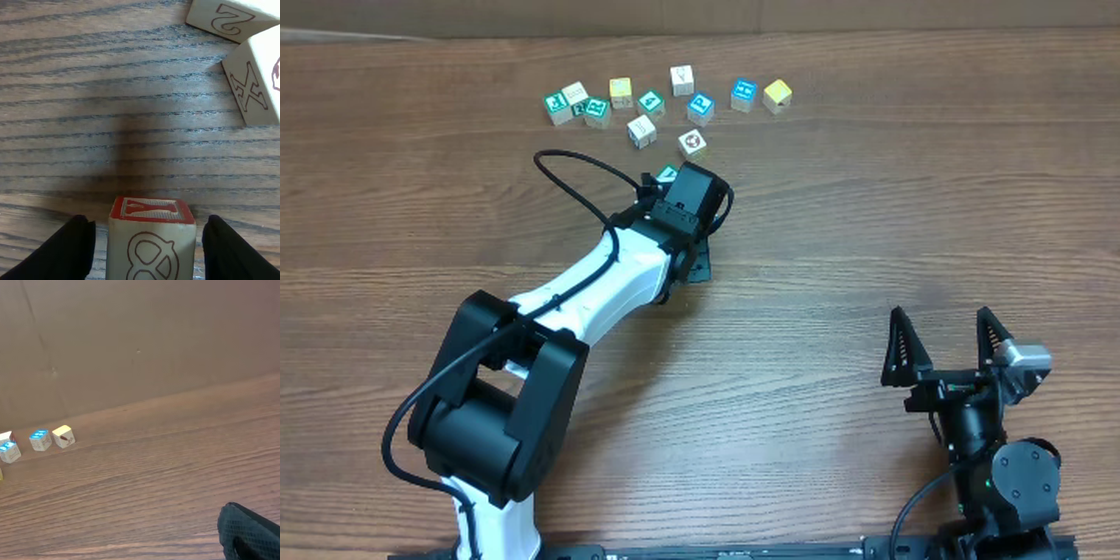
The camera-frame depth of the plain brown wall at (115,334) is 563 millimetres.
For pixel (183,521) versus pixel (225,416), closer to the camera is pixel (183,521).
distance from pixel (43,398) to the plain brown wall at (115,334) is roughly 225 millimetres
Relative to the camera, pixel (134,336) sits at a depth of 568 millimetres.
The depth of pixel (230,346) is 595 millimetres.
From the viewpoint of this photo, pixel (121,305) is 539 millimetres away.
